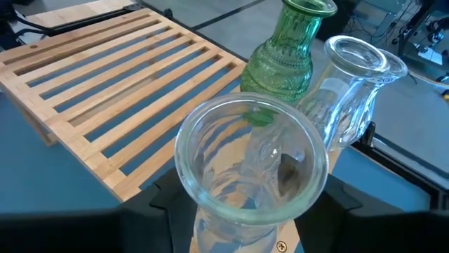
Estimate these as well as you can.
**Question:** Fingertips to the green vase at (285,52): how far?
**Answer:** 5.6in

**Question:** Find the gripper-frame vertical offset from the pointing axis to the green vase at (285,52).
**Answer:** up 1.8in

